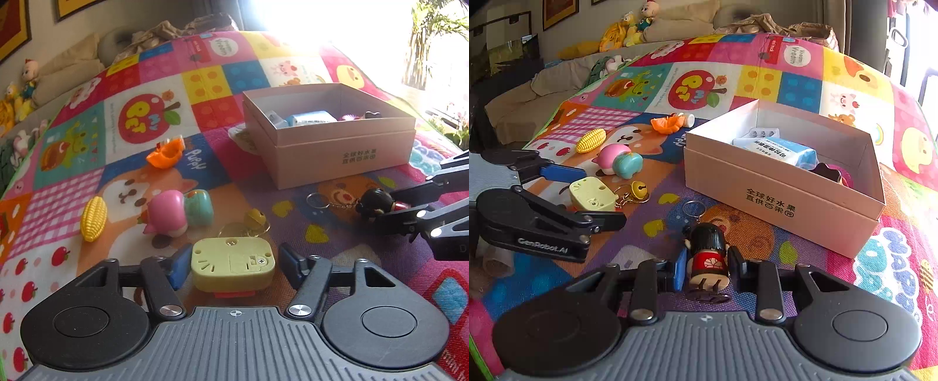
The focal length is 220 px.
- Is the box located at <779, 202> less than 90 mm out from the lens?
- Nope
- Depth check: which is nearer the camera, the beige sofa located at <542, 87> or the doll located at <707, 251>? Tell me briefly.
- The nearer one is the doll.
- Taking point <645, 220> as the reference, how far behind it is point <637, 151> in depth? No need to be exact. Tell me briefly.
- Point <637, 151> sits 116 mm further back.
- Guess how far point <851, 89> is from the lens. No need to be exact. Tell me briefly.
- Close to 395 mm.
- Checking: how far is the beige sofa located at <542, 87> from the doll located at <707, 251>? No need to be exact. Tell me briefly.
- 2456 mm
